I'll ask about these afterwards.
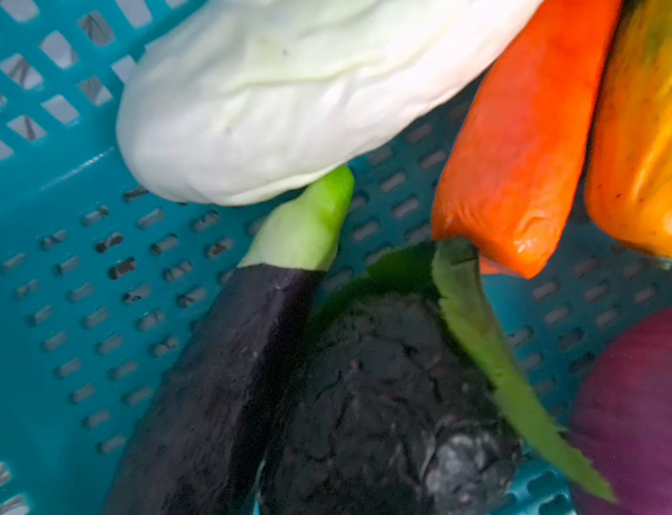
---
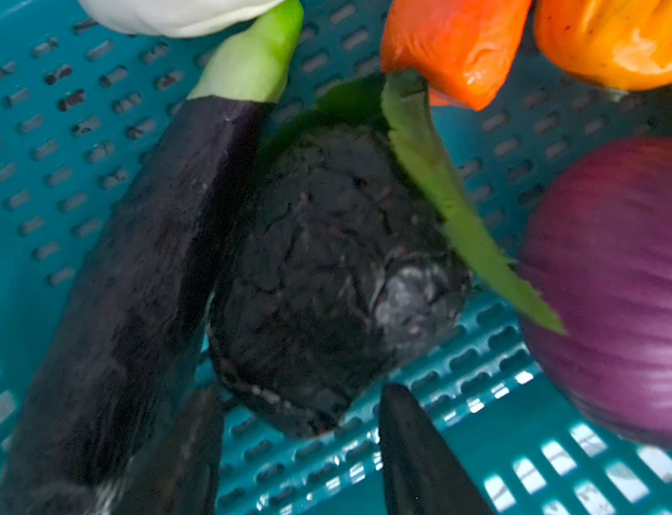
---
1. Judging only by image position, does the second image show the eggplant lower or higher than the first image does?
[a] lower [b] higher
[b] higher
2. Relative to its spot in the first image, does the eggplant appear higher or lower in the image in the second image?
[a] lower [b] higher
[b] higher
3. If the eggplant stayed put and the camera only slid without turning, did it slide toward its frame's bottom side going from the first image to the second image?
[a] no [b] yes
[b] yes
